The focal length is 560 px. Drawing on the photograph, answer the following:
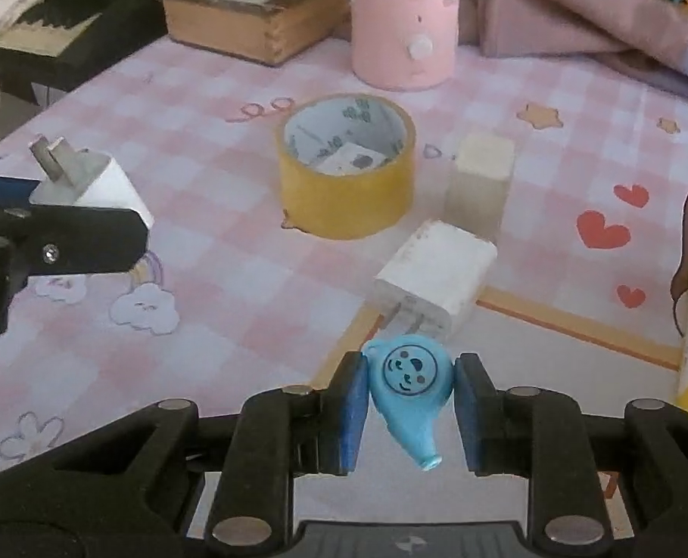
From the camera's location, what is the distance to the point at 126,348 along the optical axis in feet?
0.913

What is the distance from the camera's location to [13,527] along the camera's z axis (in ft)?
0.176

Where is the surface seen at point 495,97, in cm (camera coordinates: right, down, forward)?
(11.9, -14.5, 42.3)

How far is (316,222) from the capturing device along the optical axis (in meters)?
0.320

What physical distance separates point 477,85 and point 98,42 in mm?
386

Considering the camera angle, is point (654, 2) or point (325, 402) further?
point (654, 2)

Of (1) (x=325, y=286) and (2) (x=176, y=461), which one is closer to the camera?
(2) (x=176, y=461)

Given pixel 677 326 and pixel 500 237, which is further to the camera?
pixel 500 237

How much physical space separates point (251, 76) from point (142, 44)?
0.565 feet

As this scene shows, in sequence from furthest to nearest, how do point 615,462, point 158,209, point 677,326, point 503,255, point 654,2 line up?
point 654,2 > point 158,209 > point 503,255 > point 677,326 > point 615,462

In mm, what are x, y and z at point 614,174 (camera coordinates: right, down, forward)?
(186, -71, 354)

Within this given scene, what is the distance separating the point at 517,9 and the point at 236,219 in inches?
12.80

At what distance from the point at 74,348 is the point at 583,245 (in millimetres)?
292

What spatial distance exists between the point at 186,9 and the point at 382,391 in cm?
47.5

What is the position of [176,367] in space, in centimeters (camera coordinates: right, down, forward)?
(-8.3, 4.4, 26.9)

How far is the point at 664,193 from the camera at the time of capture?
33.7 cm

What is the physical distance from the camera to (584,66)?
18.04 inches

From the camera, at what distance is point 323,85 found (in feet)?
1.452

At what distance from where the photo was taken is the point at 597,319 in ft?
0.897

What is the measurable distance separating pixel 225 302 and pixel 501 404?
0.702 feet

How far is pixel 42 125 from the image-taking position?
0.433m

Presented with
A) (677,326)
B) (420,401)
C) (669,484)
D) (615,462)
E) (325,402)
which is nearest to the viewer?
(669,484)

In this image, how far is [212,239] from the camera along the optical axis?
0.328 m
